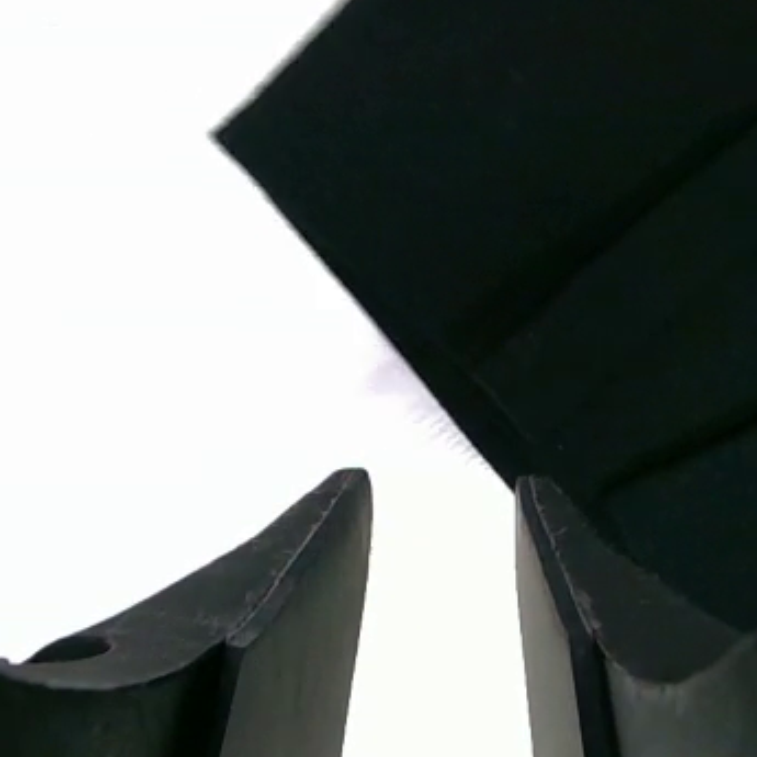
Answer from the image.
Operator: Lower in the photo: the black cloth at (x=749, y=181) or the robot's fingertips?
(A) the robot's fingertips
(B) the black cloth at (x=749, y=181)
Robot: A
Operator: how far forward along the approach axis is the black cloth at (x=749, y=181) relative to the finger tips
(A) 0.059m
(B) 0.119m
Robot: B
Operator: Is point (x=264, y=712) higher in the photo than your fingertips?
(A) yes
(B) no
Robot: B
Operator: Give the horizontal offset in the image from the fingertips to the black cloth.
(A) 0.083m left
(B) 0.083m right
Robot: B
